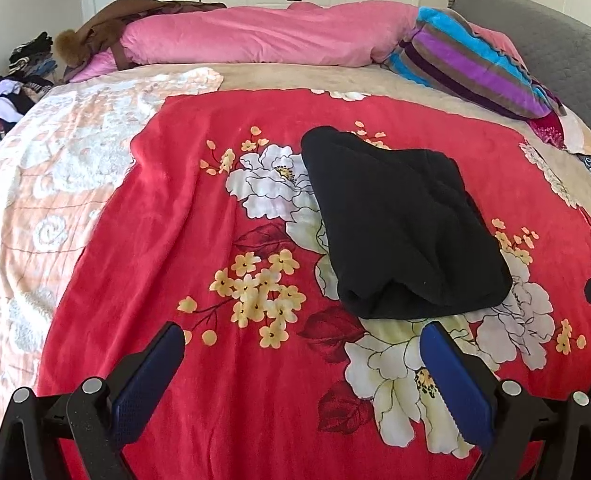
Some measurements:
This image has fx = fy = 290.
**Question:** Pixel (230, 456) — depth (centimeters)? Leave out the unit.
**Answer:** 15.9

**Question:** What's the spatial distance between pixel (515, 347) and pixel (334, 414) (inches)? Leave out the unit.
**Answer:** 7.6

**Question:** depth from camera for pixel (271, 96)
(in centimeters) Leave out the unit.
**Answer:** 50.9

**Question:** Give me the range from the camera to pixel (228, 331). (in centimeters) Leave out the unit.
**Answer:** 22.5

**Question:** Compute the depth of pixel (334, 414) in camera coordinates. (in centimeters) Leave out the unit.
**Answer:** 18.8

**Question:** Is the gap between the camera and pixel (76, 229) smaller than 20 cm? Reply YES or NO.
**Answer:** NO

